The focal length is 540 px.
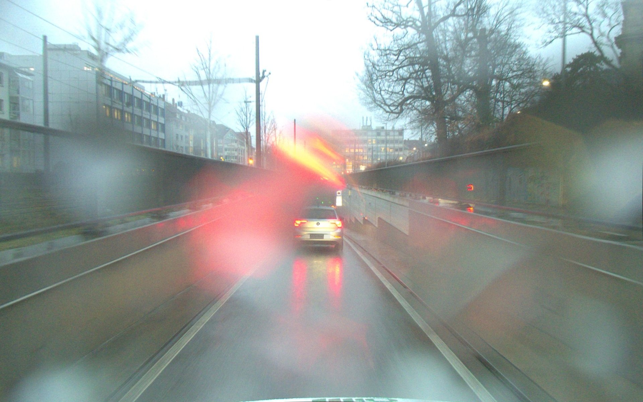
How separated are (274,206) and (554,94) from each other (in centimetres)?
1383

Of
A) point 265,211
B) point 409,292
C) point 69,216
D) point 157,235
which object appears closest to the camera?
point 69,216

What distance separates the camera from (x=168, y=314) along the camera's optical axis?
24.8 feet

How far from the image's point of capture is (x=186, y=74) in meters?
35.2

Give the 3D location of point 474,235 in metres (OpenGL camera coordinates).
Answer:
(2.55, -0.62, -9.31)

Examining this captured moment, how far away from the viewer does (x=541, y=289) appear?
651 cm

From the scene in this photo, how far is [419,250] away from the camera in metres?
14.2

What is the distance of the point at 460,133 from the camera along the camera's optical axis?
1498 inches

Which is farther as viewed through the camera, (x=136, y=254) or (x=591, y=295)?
(x=136, y=254)

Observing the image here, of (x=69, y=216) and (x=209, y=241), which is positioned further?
(x=209, y=241)

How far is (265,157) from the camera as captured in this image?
39.4 m

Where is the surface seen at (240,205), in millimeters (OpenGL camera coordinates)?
(-2389, -198, -14957)

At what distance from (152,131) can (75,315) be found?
1257 inches

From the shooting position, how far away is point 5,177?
410 centimetres

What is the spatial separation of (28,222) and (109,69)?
5.89 metres

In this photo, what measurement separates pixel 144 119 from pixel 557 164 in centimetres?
3205

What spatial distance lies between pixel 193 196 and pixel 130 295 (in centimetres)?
449

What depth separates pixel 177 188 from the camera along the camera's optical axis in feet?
30.5

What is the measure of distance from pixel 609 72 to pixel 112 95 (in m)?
36.8

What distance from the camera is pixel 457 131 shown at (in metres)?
38.7

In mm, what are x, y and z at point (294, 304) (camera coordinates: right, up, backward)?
(-1009, -3145, -16788)

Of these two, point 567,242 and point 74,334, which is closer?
point 74,334

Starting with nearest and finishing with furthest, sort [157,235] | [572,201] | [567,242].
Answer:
[567,242] < [572,201] < [157,235]
